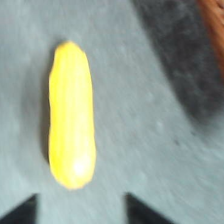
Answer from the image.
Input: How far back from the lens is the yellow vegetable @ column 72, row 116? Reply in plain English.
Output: Roughly 24.3 cm.
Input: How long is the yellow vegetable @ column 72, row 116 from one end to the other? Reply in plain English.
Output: I'd say 14.1 cm.
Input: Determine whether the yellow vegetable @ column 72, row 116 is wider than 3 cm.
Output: Yes.
